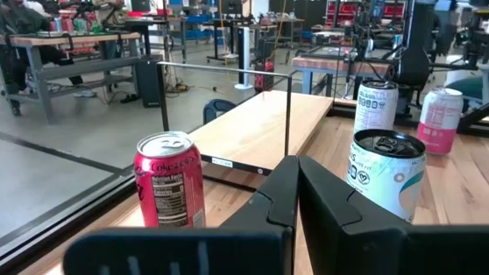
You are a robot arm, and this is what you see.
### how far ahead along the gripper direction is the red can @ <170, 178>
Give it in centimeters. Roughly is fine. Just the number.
13

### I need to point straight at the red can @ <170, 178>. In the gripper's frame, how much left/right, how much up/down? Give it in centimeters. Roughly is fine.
left by 11, down by 9

